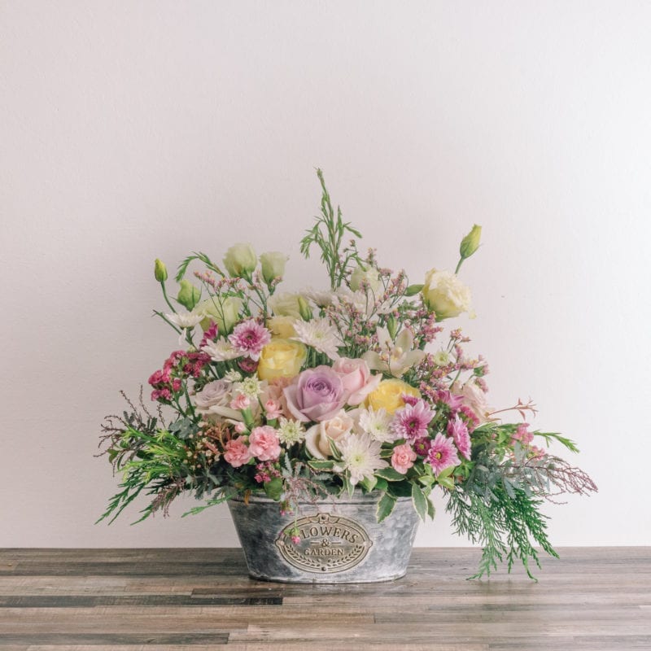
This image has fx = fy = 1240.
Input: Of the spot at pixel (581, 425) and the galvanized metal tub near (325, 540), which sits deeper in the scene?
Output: The more distant is the spot at pixel (581, 425).
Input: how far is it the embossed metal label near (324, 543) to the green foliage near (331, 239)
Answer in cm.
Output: Roughly 34.6 cm in a straight line.
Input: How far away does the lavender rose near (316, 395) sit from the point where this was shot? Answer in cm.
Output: It's 127.2 cm away.
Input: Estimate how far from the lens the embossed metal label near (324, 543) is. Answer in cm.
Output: Close to 132.8 cm.
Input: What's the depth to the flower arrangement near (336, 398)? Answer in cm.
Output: 127.6 cm, roughly.
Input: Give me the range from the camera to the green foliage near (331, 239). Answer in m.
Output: Close to 1.422 m.
